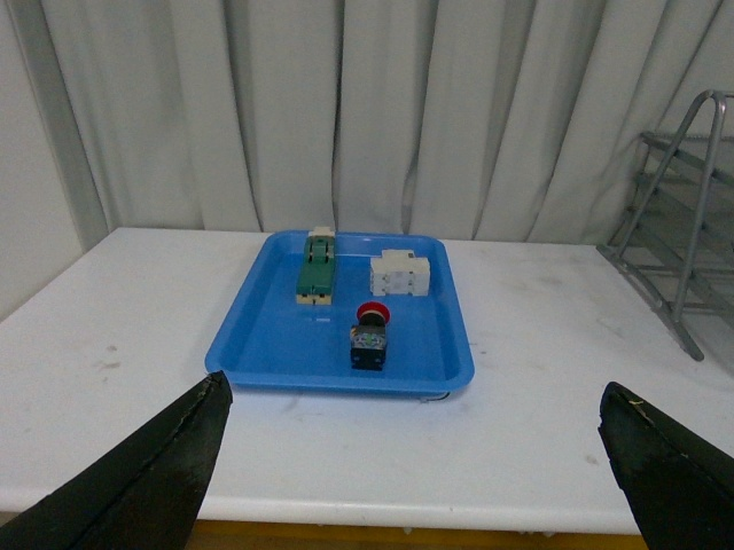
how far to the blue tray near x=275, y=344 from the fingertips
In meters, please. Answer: approximately 0.432 m
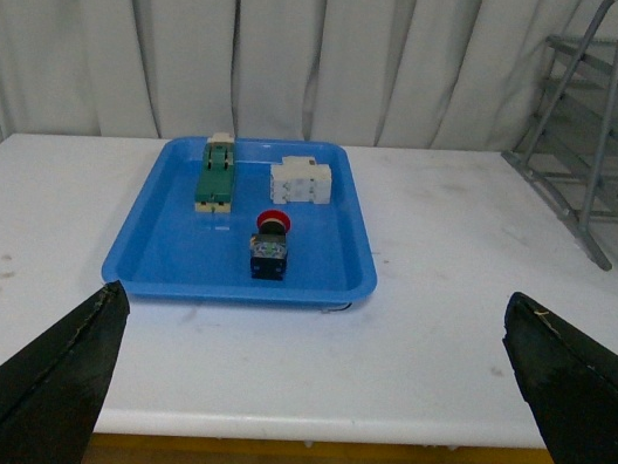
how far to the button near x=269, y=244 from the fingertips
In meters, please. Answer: approximately 0.375 m
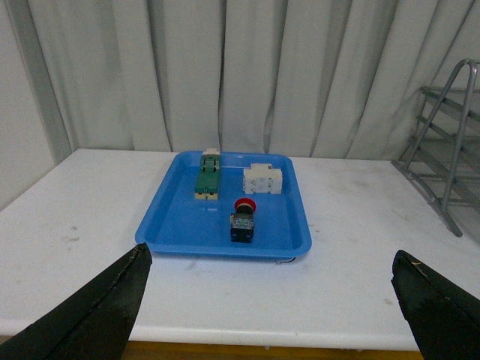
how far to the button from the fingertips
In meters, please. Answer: approximately 0.376 m
